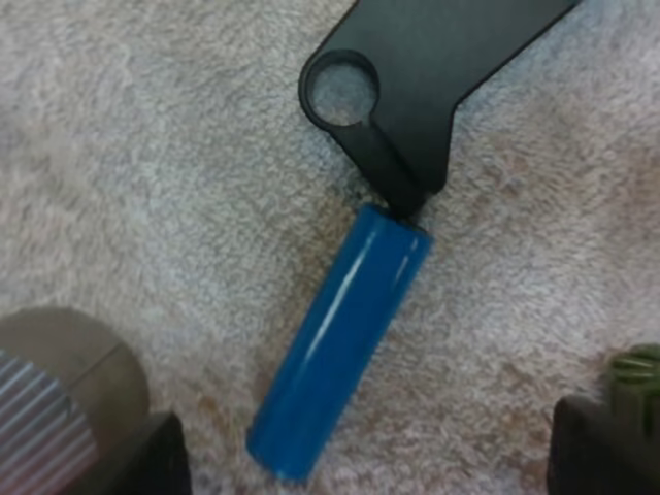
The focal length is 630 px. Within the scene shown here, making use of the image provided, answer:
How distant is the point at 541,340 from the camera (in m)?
0.15

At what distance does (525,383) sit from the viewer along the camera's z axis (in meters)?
0.15

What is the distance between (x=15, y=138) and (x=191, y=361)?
6.7cm

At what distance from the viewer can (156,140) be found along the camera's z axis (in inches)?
5.83

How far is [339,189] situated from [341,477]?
0.239 ft

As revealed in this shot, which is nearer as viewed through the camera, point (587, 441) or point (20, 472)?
point (587, 441)

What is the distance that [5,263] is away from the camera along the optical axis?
0.15 metres

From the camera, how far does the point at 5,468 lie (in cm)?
13.3

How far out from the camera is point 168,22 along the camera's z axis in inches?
5.66

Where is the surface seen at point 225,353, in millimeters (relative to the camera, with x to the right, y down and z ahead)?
(-29, 23, 156)

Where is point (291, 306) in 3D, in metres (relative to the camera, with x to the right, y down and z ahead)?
(-0.013, 0.012, 0.153)

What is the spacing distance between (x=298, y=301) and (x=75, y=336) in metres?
0.05

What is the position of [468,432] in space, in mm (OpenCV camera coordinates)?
(31, 43, 156)

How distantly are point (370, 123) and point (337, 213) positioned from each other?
25 mm

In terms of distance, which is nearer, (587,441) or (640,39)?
(587,441)

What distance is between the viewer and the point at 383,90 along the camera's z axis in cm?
13.2

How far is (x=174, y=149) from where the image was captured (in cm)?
14.8

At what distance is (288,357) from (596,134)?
8.6cm

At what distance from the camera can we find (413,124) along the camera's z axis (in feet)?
0.43

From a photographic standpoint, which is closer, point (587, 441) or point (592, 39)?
point (587, 441)

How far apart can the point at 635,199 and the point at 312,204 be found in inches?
2.92
